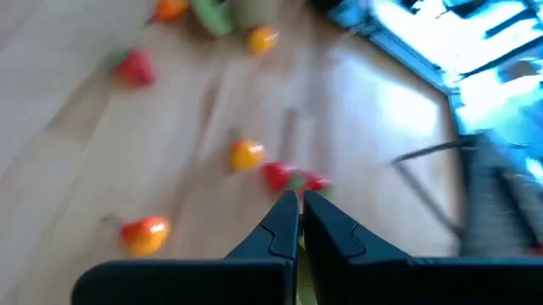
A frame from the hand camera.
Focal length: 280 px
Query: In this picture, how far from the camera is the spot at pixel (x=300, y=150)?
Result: 35.4 centimetres
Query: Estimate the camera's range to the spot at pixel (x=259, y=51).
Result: 36.0 centimetres
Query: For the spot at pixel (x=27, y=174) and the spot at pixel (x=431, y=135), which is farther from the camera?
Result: the spot at pixel (x=431, y=135)
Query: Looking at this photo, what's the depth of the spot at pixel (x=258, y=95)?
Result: 34.7 centimetres
